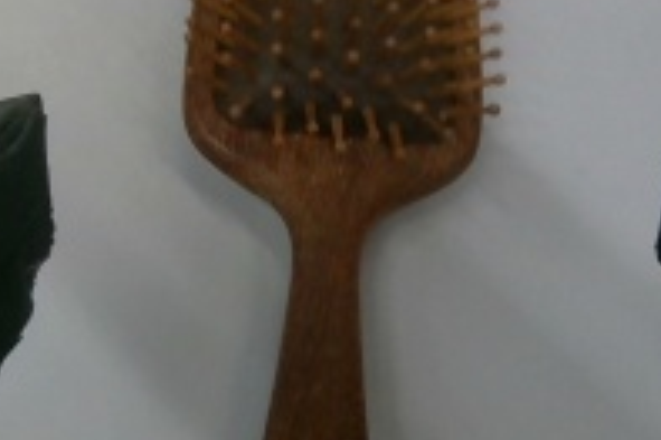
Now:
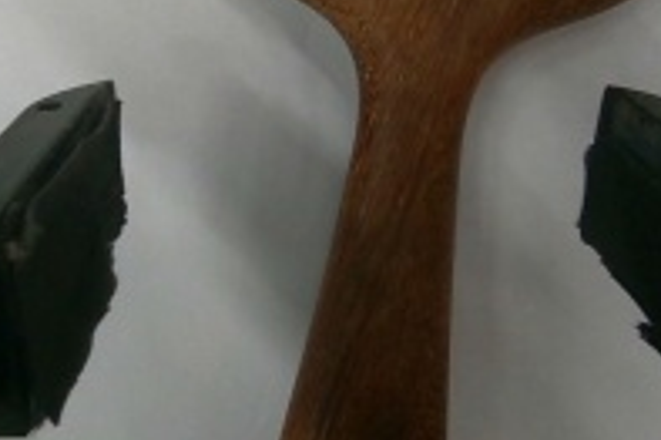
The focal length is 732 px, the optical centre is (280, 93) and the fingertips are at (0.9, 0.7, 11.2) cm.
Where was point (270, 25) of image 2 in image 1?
[232, 219]
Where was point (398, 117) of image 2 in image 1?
[317, 255]
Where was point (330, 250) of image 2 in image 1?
[278, 351]
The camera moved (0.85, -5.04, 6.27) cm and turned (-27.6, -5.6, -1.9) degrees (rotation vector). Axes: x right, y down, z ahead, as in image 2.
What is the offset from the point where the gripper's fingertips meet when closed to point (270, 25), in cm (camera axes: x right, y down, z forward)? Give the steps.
Match in image 1: (232, 219)
Lens distortion: small
With the camera's turn undone = (232, 219) rotated by (27.6, 5.6, 1.9) degrees = (306, -143)
Shift in y = -143 - 25 = -168 px
Pixels from centre = -143 - 93 = -236 px
Depth = (focal length · move down - pixels from centre · move ahead) / shift = (732 · (-5.04) - (-236) · 6.27) / (-168) = (-3689.28 - (-1479.72)) / (-168) = -2209.56 / (-168) = 13.2 cm
Right of the camera = (x - centre x) · depth / focal length = (270 - 280) · 13.2 / 732 = -0.2 cm
Down from the camera = (y - centre y) · depth / focal length = (25 - 93) · 13.2 / 732 = -1.2 cm
Offset = (right, down, depth) - fingertips = (-0.2, -1.2, 13.2) - (0.9, 0.7, 11.2) = (-1.1, -1.9, 2.0) cm
Would closing now pinch that exact spot? no
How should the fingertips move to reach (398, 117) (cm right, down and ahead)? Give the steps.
Match in image 1: (317, 255)
Lens distortion: small
With the camera's turn undone = (317, 255) rotated by (27.6, 5.6, 1.9) degrees = (392, -103)
Shift in y = -103 - 117 = -220 px
Pixels from centre = -103 - 93 = -196 px
Depth = (focal length · move down - pixels from centre · move ahead) / shift = (732 · (-5.04) - (-196) · 6.27) / (-220) = (-3689.28 - (-1228.92)) / (-220) = -2460.36 / (-220) = 11.2 cm
Right of the camera = (x - centre x) · depth / focal length = (398 - 280) · 11.2 / 732 = 1.8 cm
Down from the camera = (y - centre y) · depth / focal length = (117 - 93) · 11.2 / 732 = 0.4 cm
Offset = (right, down, depth) - fingertips = (1.8, 0.4, 11.2) - (0.9, 0.7, 11.2) = (0.9, -0.3, 0.0) cm
Would closing now pinch that exact spot? yes
